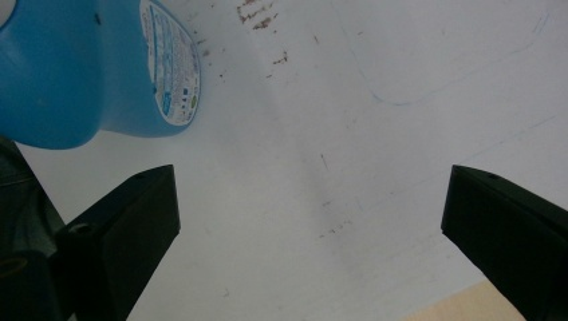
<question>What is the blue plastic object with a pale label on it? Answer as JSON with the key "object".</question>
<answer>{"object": "bottle"}</answer>
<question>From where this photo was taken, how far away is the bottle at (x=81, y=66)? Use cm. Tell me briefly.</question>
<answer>Around 9.6 centimeters.</answer>
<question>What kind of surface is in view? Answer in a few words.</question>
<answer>A scuffed, marked white surface</answer>
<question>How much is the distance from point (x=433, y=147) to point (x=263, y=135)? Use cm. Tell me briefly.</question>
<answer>My estimate is 15.8 centimeters.</answer>
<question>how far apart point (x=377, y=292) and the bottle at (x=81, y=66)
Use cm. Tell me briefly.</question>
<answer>It comes to 29.7 centimeters.</answer>
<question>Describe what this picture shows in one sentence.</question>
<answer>A blue plastic bottle with a label sits on a scuffed white surface, with a dark gripper finger visible on each side of the view.</answer>
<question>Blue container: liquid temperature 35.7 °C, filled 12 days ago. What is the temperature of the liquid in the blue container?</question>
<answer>The liquid in the blue container is at 35.7 °C.</answer>
